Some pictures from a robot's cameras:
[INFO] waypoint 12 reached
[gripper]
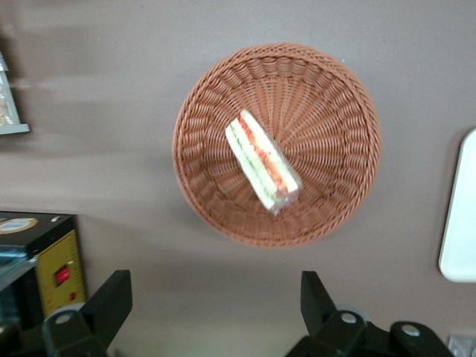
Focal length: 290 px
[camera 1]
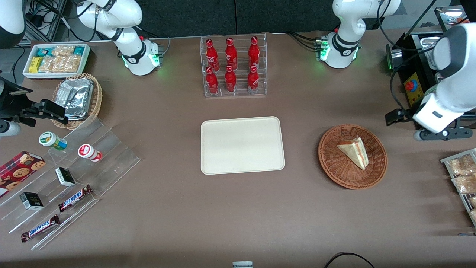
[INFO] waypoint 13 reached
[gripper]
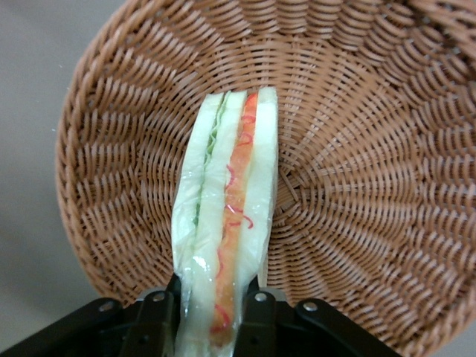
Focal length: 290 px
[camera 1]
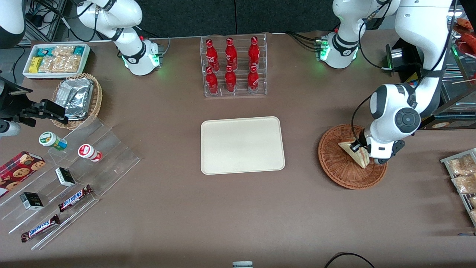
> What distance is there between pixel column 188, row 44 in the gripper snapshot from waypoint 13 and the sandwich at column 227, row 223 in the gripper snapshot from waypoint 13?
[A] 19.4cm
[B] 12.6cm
[B] 12.6cm
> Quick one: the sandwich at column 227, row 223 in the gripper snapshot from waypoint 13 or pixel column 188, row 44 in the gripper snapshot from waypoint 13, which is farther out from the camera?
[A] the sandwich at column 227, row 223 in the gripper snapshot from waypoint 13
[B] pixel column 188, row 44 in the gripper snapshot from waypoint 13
[B] pixel column 188, row 44 in the gripper snapshot from waypoint 13
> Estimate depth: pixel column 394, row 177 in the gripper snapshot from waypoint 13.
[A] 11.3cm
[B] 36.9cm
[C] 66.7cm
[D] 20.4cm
[D] 20.4cm
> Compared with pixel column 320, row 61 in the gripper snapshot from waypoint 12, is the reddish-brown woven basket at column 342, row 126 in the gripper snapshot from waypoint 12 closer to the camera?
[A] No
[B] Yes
[A] No
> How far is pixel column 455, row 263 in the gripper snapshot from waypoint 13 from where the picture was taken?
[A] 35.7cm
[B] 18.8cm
[B] 18.8cm
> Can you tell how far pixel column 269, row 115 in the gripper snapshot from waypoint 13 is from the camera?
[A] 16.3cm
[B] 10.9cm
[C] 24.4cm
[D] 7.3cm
[A] 16.3cm
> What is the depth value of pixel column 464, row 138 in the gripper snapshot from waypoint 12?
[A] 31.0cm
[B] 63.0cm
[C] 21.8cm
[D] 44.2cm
[D] 44.2cm
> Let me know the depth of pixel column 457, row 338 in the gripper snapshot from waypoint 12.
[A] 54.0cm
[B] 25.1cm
[A] 54.0cm
